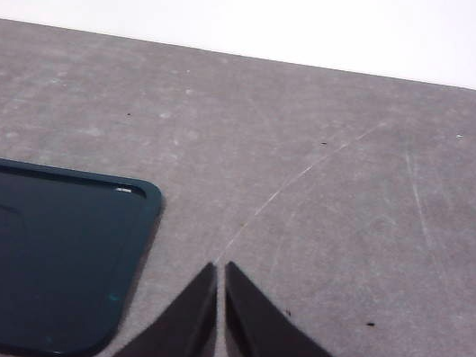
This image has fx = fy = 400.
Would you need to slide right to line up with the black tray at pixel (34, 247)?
no
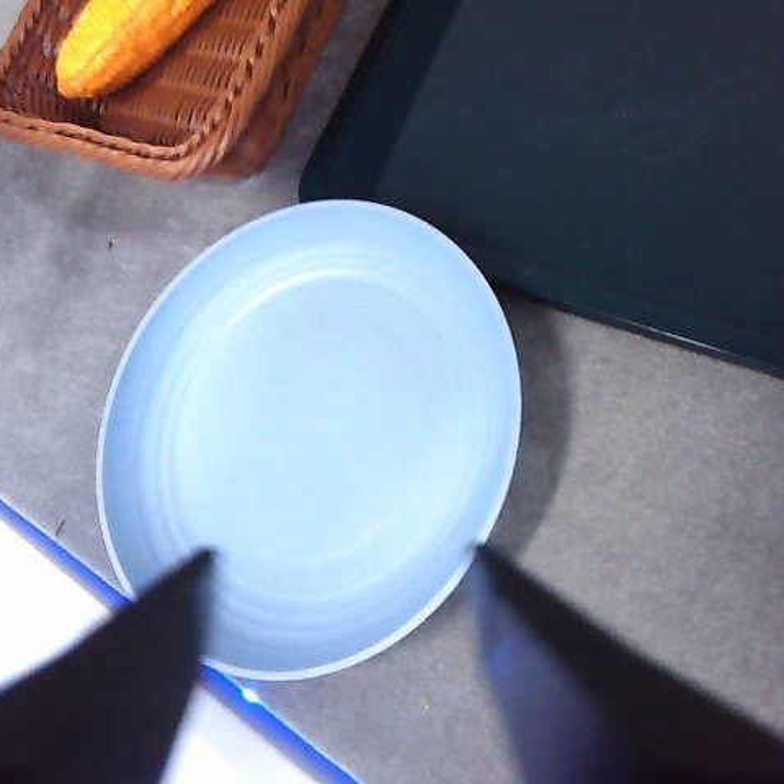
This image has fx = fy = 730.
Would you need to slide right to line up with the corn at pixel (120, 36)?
no
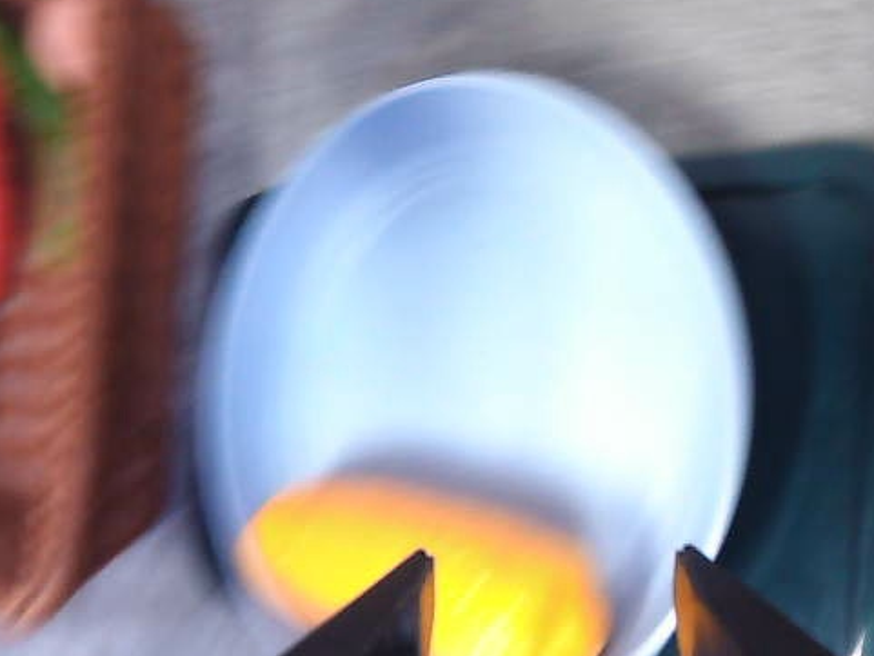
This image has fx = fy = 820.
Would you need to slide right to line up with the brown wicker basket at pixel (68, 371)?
no
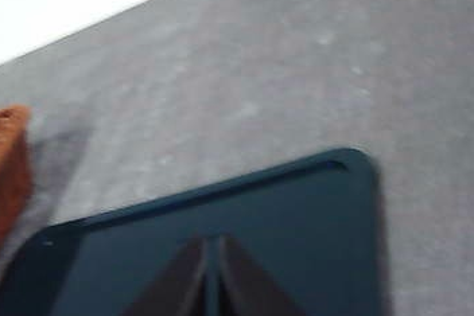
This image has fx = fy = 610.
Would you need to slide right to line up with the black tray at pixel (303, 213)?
yes
